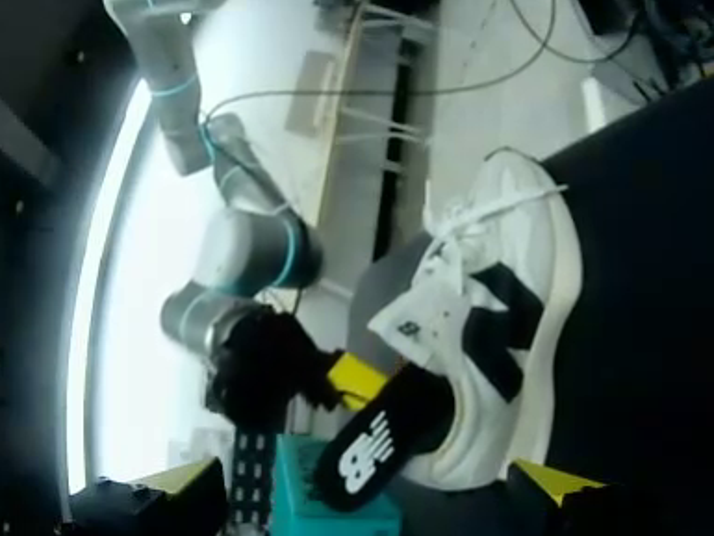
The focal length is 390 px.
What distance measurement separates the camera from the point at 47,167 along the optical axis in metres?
2.32

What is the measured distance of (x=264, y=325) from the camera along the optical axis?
1.195 feet

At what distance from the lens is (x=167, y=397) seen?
112.25 inches

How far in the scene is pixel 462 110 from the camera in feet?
7.96

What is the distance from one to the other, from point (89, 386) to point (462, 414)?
3.55m

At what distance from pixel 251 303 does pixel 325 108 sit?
3526 millimetres

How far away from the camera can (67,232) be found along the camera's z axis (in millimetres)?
2537

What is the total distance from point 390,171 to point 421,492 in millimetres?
3351

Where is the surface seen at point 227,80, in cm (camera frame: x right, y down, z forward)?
(-126.1, -186.9, 339.7)

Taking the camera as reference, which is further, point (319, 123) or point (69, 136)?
point (319, 123)

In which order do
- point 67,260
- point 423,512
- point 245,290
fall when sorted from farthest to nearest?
point 67,260 > point 245,290 > point 423,512

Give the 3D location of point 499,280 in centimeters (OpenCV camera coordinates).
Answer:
(10.4, 0.8, 27.3)

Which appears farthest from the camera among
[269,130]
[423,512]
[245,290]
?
[269,130]

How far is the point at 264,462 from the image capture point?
2.59m

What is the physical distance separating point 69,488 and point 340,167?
11.912ft

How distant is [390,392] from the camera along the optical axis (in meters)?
0.27

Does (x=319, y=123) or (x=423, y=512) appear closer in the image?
(x=423, y=512)

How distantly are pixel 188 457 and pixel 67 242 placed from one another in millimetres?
2025

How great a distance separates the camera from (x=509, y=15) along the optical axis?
1922 mm

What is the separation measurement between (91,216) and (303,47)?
8.572 ft

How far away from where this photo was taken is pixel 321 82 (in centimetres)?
359.7

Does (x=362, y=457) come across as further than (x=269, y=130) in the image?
No

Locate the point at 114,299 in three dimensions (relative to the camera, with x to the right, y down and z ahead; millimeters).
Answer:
(-2075, 208, 2884)
